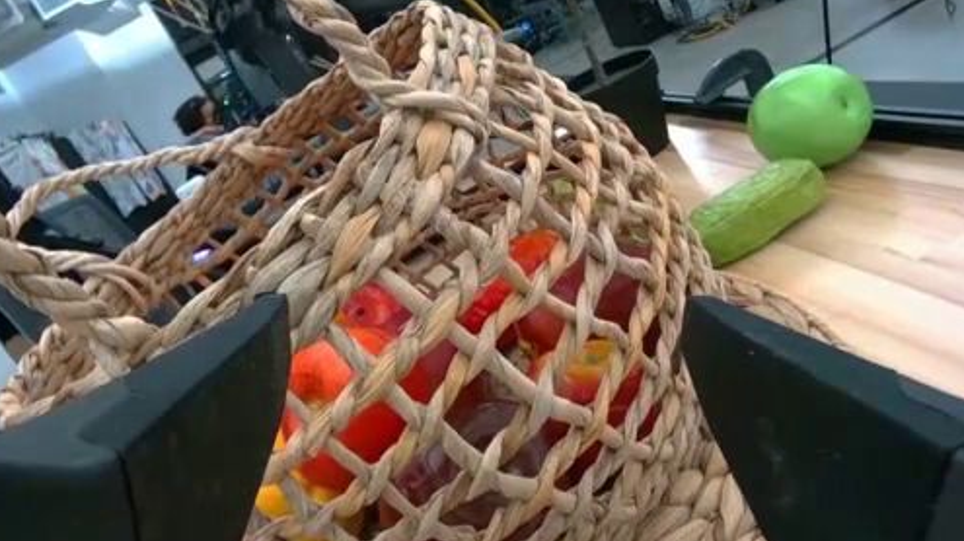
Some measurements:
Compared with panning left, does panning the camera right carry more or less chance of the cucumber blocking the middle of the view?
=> more
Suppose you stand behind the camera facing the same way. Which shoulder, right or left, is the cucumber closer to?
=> right
